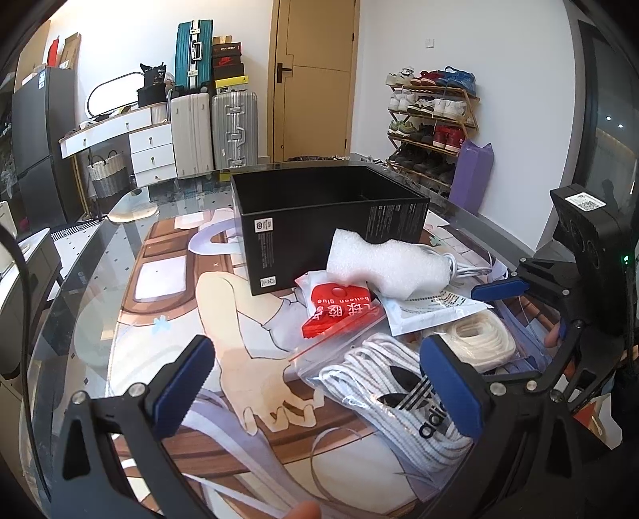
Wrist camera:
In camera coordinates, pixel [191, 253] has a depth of 25.0 centimetres.
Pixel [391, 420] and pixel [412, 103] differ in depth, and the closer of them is pixel [391, 420].
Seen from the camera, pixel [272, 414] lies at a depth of 12.4 centimetres.
